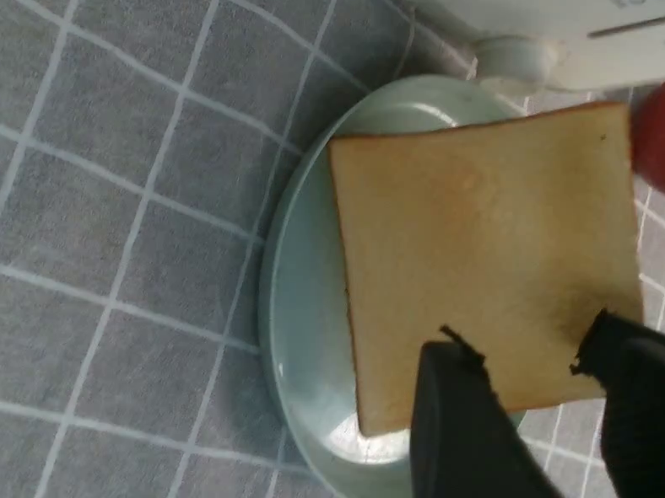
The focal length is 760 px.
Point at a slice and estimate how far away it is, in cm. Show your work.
Location: (488, 214)
Edge pixels: (347, 285), (636, 253)
Span in pixels = sqrt((636 - 347)^2 + (285 - 253)^2) = 291 px
Actual span ≈ 10.5 cm
Depth = focal length * actual span / span in pixels = 760 * 10.5 / 291 = 27.4 cm
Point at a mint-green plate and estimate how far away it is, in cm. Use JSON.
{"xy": [424, 103], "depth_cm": 33.6}
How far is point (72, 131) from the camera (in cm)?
25.3
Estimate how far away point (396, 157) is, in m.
0.291
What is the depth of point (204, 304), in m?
0.292
